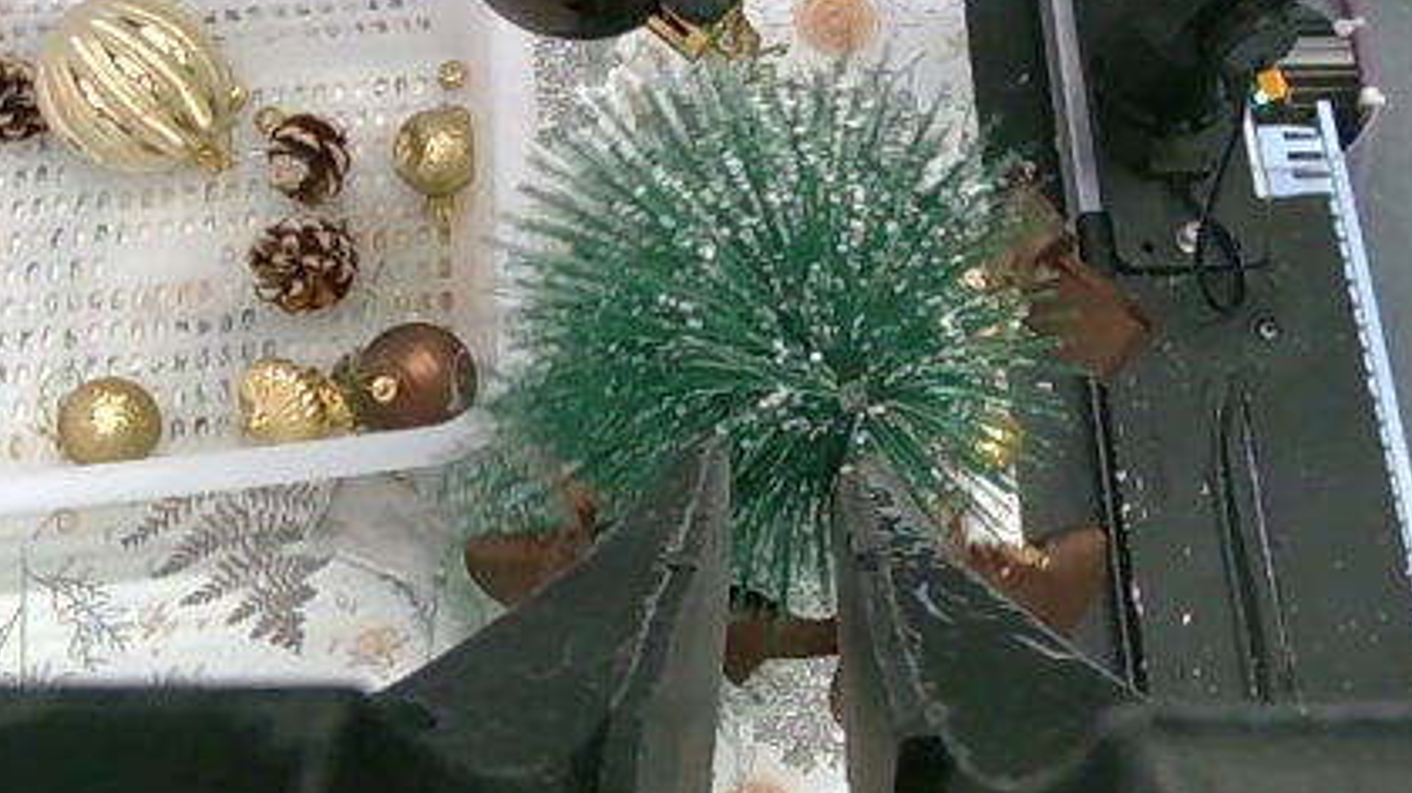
Query: Suppose the image is cut in two down the middle and only the left piece is saved. Is the scaly pine cone at pixel (300, 253) in the saved piece?
A: no B: yes
Result: B
Query: After a top-bottom mirror of this image, would the basket at pixel (18, 270) sit in the right or left half?
A: left B: right
Result: A
Query: Suppose the left side of the image were blacked out. Would the scaly pine cone at pixel (300, 253) be hidden?
A: yes B: no
Result: A
